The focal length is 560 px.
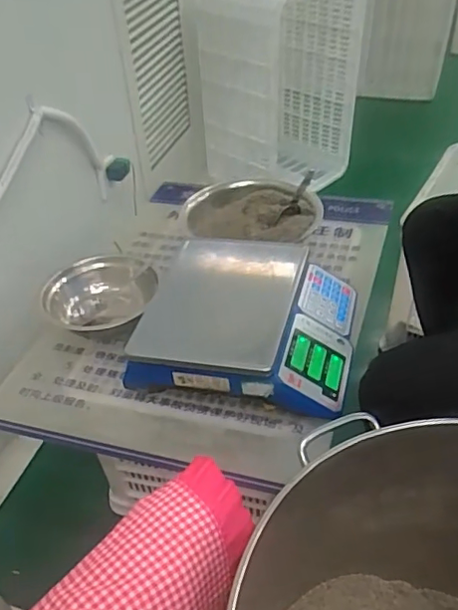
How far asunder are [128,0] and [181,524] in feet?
5.313

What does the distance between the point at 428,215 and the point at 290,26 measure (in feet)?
4.626

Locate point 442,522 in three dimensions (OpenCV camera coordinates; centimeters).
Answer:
(29.2, 30.2, 71.7)

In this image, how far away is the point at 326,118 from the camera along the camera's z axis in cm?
231.9

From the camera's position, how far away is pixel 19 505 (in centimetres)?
105.4

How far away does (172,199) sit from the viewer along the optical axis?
143.7cm

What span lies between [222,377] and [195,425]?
100 millimetres

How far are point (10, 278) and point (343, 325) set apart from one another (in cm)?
76.1

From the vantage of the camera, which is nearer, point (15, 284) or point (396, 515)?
point (396, 515)

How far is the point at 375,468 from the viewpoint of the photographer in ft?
2.026

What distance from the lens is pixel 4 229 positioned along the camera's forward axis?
126.5 centimetres

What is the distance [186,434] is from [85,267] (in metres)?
0.426

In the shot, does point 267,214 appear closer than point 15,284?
Yes

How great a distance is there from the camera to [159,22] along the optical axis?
73.16 inches

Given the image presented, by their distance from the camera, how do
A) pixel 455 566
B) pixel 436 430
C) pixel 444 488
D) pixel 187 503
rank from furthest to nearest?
pixel 455 566 → pixel 444 488 → pixel 436 430 → pixel 187 503

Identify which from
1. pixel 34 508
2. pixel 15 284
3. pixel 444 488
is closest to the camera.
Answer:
pixel 444 488

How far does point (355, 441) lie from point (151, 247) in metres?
0.761

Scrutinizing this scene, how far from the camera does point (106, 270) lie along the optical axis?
109.3 centimetres

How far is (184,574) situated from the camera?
49.2cm

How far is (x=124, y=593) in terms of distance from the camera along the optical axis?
0.462 meters

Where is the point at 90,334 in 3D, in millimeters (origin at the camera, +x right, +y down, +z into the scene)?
(-251, 64, 1005)

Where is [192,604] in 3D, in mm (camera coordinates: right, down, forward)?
(-37, 296, 497)

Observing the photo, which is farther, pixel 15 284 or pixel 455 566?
pixel 15 284
